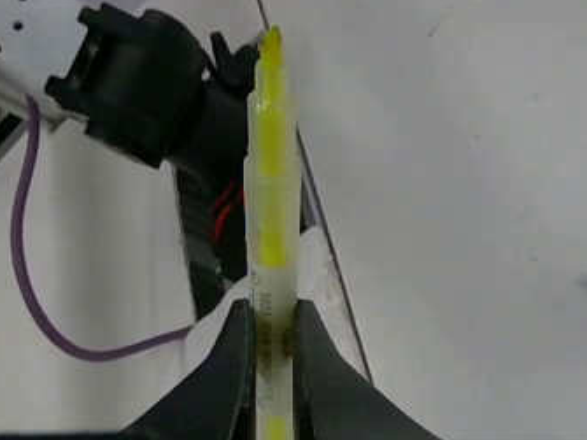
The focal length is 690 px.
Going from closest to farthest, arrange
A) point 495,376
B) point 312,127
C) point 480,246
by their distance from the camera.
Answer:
point 495,376 → point 480,246 → point 312,127

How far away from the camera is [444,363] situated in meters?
0.345

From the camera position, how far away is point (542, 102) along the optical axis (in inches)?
14.19

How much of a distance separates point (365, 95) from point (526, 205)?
0.495ft

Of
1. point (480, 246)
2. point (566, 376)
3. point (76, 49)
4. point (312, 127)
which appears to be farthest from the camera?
point (312, 127)

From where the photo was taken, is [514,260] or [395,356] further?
[395,356]

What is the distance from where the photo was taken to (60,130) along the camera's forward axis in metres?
0.774

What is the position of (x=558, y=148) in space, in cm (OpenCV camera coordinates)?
(13.2, -3.6, 34.5)

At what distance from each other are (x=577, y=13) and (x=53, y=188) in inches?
21.72

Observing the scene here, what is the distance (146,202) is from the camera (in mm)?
589

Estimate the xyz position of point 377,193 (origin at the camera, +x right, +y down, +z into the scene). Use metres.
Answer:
(0.051, -0.016, 0.417)

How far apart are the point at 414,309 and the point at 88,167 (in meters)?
0.431

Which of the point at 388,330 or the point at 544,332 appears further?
the point at 388,330

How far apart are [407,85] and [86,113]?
0.196 m

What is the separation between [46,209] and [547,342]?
0.563 metres

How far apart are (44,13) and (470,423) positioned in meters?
0.320

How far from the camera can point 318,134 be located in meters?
0.477

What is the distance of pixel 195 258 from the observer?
51.3 cm

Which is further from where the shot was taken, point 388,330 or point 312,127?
point 312,127

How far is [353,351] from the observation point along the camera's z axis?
38.6cm

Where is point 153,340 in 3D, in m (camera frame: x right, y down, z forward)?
(-0.101, 0.087, 0.496)

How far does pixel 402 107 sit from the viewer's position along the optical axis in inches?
16.89

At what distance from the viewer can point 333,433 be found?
7.9 cm
